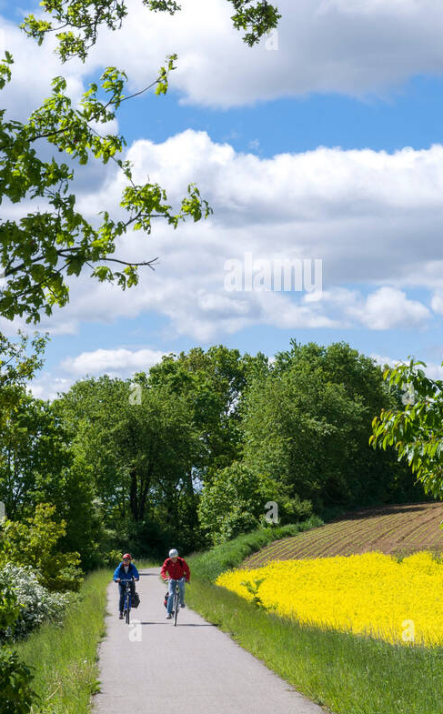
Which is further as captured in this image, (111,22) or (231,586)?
(231,586)

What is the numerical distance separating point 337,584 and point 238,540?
24.5 meters

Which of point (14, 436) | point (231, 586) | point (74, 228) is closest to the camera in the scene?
point (74, 228)

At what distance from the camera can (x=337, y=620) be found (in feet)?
66.3

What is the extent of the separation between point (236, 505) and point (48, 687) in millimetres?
47633

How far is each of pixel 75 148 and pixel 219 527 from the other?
185 feet

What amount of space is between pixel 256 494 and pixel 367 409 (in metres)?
18.0

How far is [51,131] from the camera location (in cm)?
629

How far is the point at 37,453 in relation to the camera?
4623cm

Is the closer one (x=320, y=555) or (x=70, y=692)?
(x=70, y=692)

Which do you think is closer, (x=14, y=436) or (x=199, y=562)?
(x=14, y=436)

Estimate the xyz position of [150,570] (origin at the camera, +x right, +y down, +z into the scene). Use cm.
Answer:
(-424, 1287, 6081)

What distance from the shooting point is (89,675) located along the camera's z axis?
14.8m

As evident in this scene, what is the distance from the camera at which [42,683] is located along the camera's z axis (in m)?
13.6

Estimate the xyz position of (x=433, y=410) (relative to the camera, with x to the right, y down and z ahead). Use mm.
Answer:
(1698, 429, 7905)

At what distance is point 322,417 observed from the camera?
225ft

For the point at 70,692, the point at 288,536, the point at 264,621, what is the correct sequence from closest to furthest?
1. the point at 70,692
2. the point at 264,621
3. the point at 288,536

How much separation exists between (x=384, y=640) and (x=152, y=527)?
212 feet

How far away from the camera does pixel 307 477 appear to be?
2530 inches

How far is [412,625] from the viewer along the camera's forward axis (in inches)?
677

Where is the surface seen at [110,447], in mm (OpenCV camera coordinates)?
(-8838, 7174, 80467)

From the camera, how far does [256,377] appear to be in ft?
260

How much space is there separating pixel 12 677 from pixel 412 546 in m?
32.5
